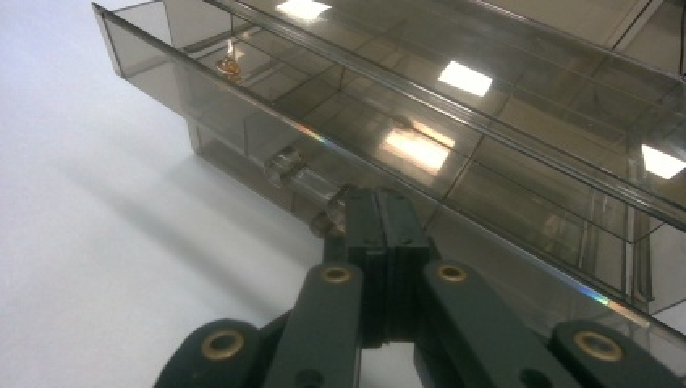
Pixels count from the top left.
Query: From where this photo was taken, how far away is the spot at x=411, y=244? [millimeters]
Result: 78
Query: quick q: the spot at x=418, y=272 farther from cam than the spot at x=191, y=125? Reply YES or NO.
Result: NO
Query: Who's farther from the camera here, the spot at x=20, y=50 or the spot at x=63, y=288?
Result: spot at x=20, y=50
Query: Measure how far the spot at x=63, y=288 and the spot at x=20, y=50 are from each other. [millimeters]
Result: 220
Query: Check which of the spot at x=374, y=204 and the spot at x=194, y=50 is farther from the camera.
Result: spot at x=194, y=50
